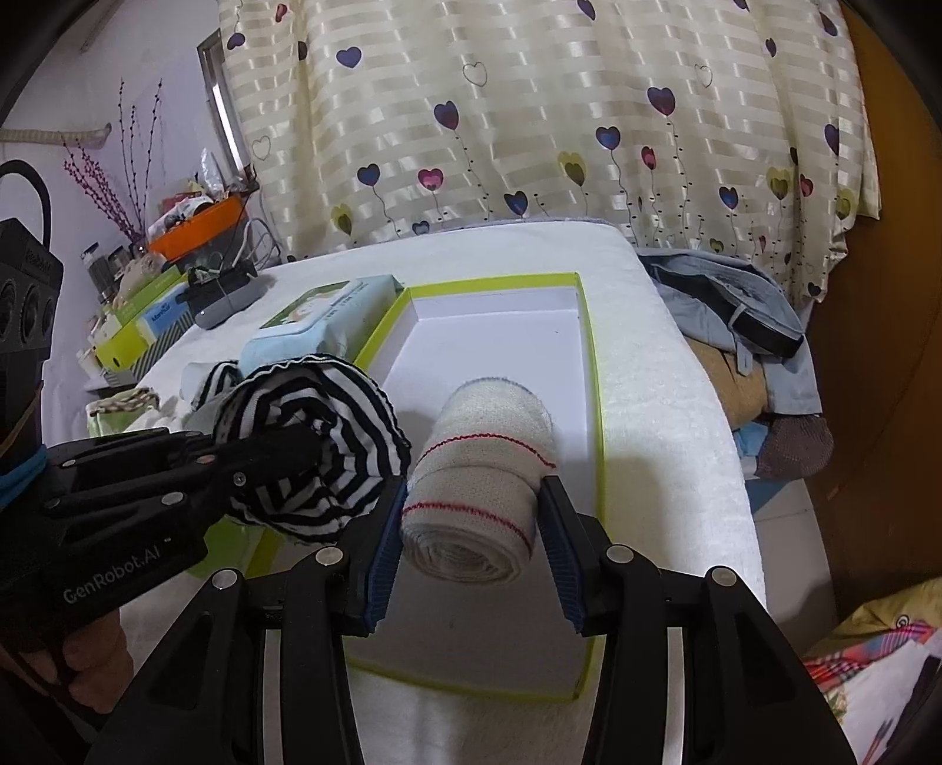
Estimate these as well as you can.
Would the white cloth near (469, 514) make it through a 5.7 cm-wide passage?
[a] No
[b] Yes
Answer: [b]
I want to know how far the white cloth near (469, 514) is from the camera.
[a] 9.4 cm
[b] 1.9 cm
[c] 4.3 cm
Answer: [a]
